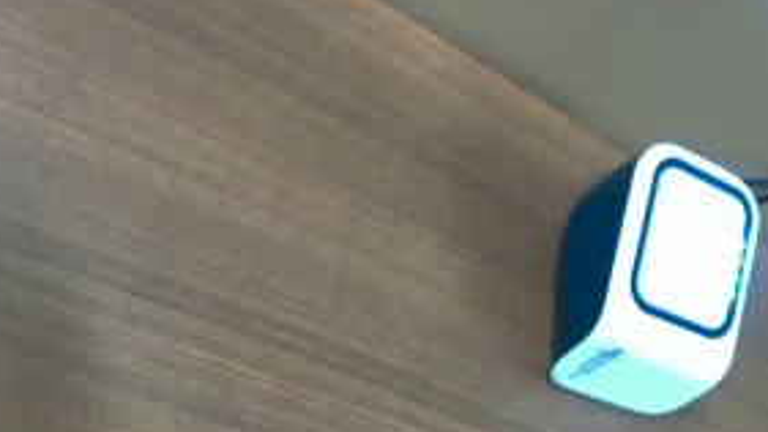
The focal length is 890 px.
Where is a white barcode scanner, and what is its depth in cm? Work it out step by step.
Pixel: (665, 222)
Edges: (602, 398), (709, 161)
Apparent size = √((709 − 602)² + (398 − 161)²) = 260 px
Real size ≈ 13.8 cm
Distance from the camera = focal length × real size / apparent size = 890 × 13.8 / 260 = 47.2 cm
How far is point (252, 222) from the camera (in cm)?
42.5
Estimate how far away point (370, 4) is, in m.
0.515
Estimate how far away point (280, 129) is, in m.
0.451
